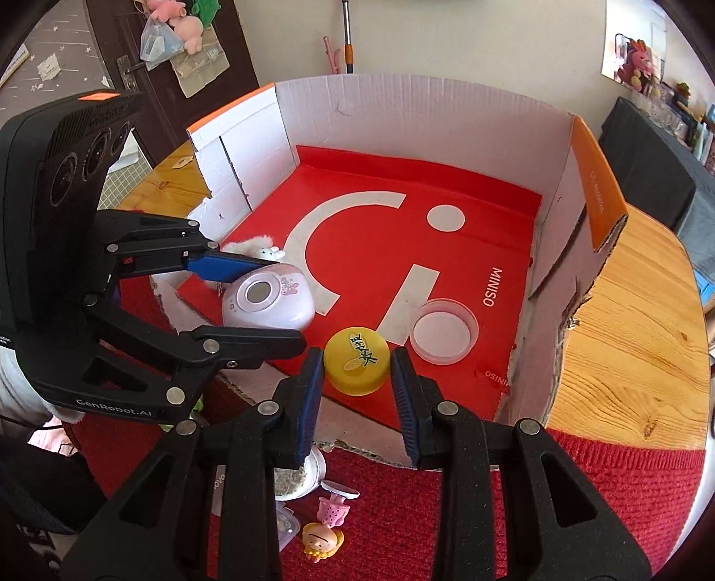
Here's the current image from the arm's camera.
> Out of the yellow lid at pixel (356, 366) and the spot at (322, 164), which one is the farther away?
The spot at (322, 164), it's more distant.
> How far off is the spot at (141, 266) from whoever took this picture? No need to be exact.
Around 12 centimeters.
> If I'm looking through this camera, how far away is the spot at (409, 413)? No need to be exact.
Around 8 centimeters.
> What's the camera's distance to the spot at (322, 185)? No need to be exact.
About 27 centimeters from the camera.
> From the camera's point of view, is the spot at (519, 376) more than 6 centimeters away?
yep
